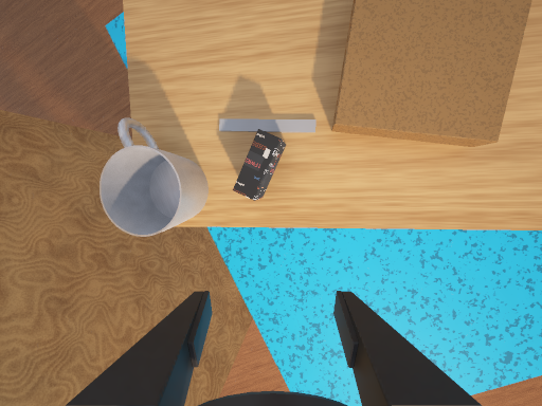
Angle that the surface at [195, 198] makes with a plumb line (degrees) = 4°
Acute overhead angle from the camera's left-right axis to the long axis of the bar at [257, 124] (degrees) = 3°
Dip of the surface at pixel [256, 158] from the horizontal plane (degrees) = 0°
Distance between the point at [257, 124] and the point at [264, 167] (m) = 0.068 m
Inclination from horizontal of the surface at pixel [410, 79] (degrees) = 0°
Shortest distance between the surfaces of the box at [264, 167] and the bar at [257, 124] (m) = 0.005 m
